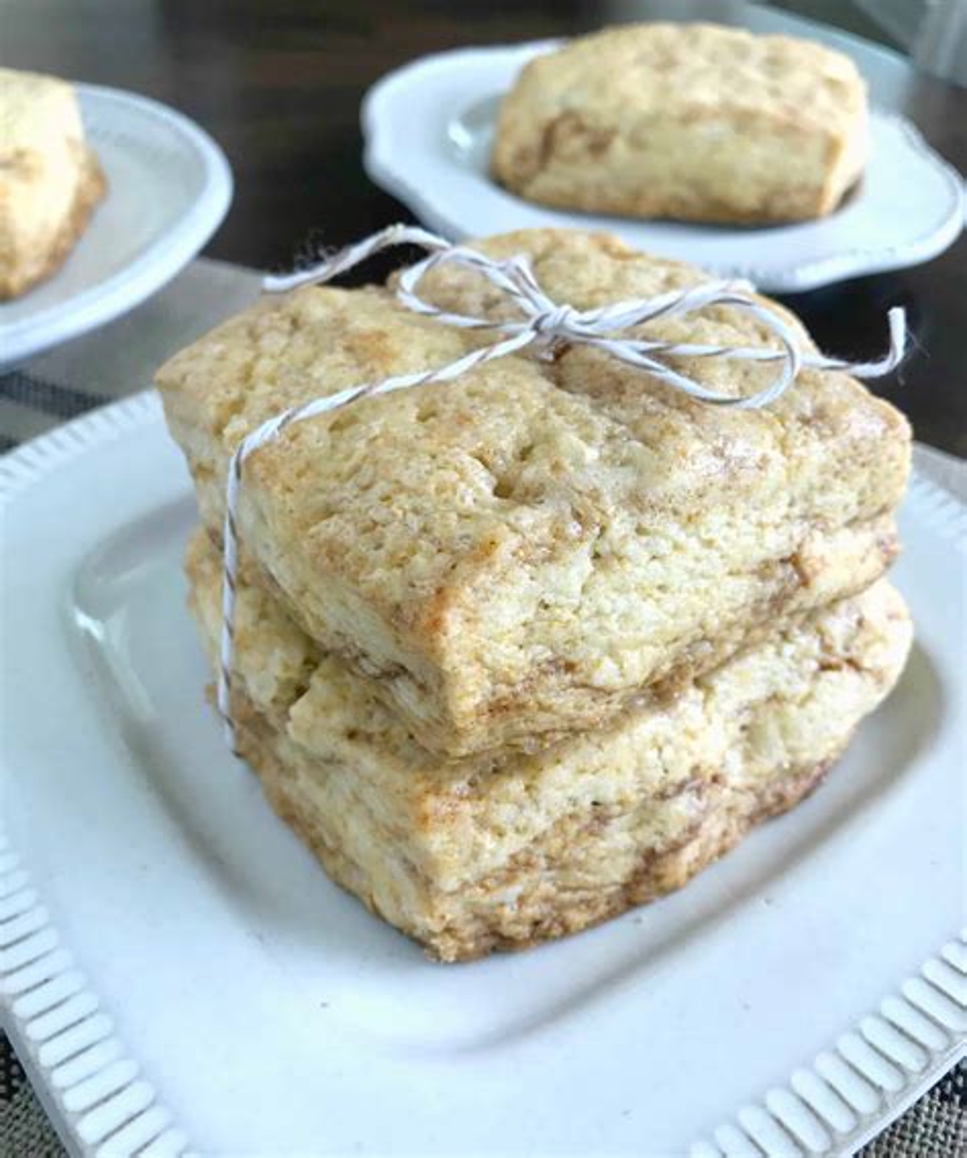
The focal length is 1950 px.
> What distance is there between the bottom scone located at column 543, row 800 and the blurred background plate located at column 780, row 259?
20.2 centimeters.
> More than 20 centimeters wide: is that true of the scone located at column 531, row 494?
No.
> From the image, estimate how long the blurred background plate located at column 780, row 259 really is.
13.8 centimeters.
